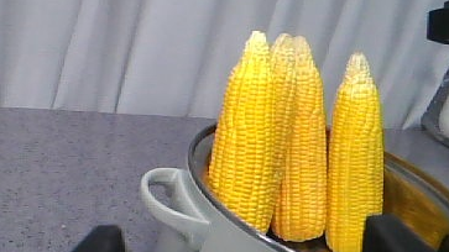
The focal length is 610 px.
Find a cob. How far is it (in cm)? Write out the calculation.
Position in the image: (356, 127)
Opposite edges: (329, 154), (382, 156)
Size in pixels = √((382 - 329)² + (156 - 154)²) = 53 px
Physical size ≈ 4.7 cm
Distance = focal length × physical size / size in pixels = 610 × 4.7 / 53 = 54.1 cm
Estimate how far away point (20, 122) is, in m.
0.73
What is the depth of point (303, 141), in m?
0.54
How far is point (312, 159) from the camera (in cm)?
54.0
